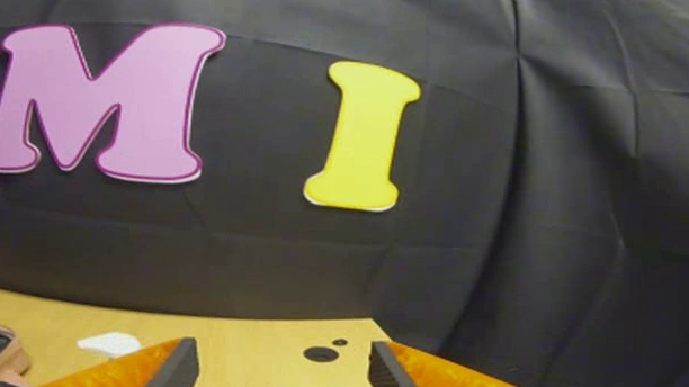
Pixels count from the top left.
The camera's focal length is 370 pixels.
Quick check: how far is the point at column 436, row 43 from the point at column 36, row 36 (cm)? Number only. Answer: 72.3
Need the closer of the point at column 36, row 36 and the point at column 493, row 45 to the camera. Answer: point at column 36, row 36
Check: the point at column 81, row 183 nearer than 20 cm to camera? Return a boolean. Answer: false
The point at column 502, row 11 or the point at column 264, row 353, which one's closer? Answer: point at column 264, row 353
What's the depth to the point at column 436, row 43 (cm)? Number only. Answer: 65.3
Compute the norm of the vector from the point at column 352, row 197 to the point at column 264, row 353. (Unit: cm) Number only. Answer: 32.5
